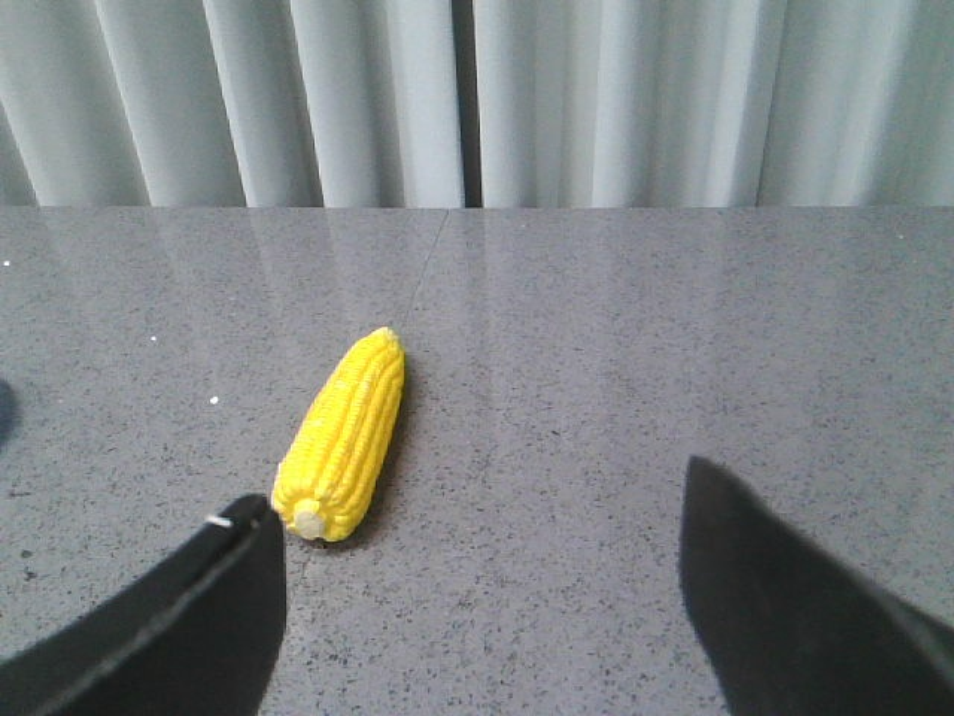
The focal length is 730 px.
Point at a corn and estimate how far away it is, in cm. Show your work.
Pixel: (325, 476)
Endpoints: (304, 419), (387, 446)
Apparent size = sqrt((387 - 304)^2 + (446 - 419)^2) = 87 px
Physical size: about 4.7 cm
Distance = focal length * physical size / apparent size = 730 * 4.7 / 87 = 39.4 cm
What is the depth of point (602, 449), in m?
0.437
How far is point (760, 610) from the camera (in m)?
0.090
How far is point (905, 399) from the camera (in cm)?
46.3
